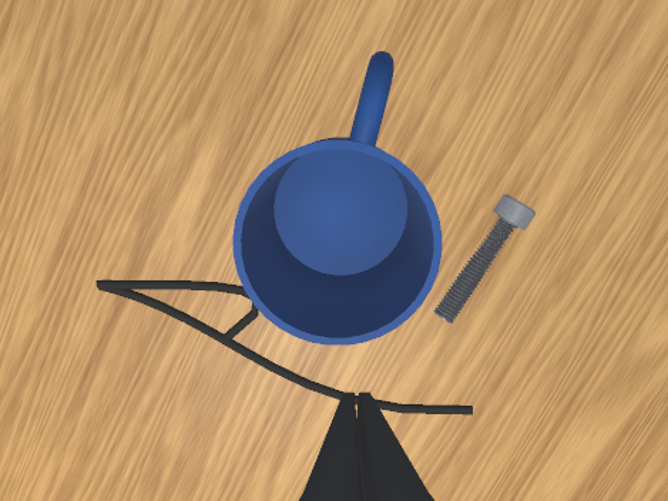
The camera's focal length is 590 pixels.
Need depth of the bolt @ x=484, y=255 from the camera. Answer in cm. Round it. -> Along the camera's viewing axis, the bolt @ x=484, y=255 is 30 centimetres out.
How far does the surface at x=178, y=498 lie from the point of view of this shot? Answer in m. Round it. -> From where the picture was taken, the surface at x=178, y=498 is about 0.34 metres away.
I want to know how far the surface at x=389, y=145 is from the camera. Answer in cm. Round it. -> The range from the camera to the surface at x=389, y=145 is 30 centimetres.
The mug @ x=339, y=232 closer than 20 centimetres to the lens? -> no
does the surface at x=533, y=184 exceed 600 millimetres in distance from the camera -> no
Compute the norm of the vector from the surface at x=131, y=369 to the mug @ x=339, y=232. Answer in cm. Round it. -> Going straight from the surface at x=131, y=369 to the mug @ x=339, y=232 covers 14 centimetres.
